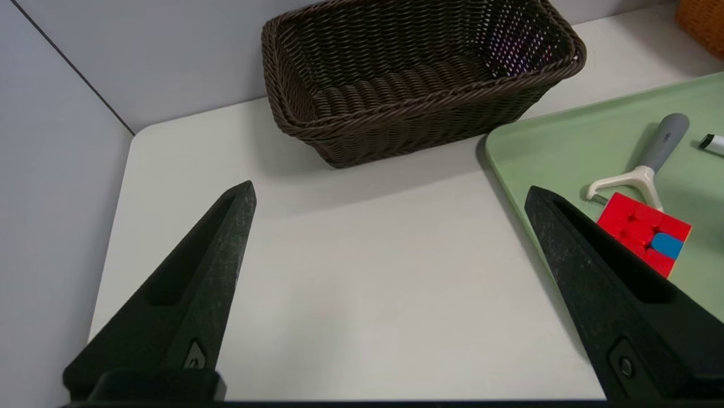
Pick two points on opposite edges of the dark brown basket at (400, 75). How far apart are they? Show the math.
Actual size ≈ 29.7 cm
Edges: (268, 99), (573, 30)
Size in the image = sqrt((573 - 268)^2 + (99 - 30)^2) = 313 px
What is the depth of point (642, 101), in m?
0.416
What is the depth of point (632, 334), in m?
0.074
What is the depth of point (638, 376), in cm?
7.3
